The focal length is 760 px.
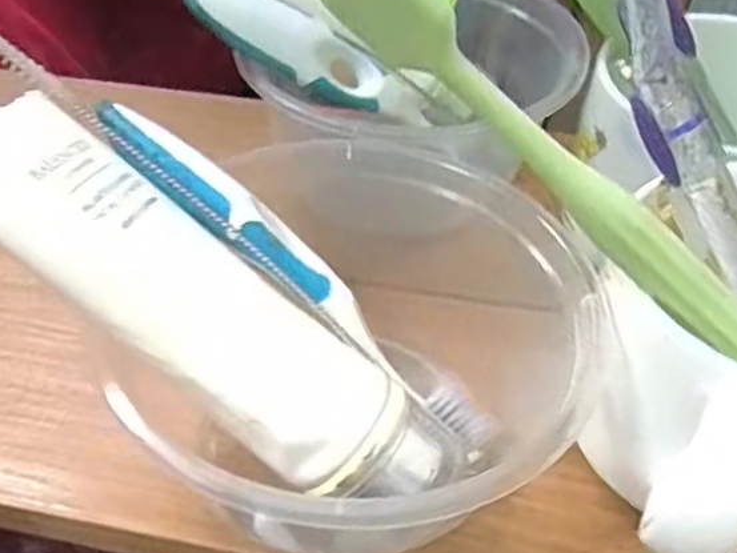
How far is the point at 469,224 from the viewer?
0.909 feet

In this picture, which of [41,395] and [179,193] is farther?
[41,395]

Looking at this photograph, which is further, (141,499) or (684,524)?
(141,499)

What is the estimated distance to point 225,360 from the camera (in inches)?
6.41

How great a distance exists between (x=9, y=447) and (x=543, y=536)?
0.15m

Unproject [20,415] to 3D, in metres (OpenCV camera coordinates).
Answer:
(-0.102, 0.041, 0.215)

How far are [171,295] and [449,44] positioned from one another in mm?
76

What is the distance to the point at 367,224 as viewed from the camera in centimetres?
27.4

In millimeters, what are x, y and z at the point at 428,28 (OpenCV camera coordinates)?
(10, -41, 128)

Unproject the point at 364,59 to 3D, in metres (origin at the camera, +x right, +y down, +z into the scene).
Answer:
(-0.002, -0.073, 0.261)

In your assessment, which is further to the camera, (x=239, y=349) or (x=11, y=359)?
(x=11, y=359)

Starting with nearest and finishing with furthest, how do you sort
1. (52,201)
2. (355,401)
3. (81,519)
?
(52,201) → (355,401) → (81,519)

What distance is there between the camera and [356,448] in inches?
6.56

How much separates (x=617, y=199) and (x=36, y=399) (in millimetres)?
169

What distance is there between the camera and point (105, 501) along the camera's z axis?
0.20 m

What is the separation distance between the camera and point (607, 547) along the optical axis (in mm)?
199

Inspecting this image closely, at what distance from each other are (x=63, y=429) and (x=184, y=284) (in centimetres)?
8.1

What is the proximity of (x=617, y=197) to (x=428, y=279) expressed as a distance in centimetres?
11.3

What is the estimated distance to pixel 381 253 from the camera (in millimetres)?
269

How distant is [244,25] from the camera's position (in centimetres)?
23.9

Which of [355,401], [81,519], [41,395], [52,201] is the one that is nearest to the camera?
[52,201]

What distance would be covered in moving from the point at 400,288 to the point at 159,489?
0.346 ft

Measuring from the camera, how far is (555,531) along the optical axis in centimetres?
20.2
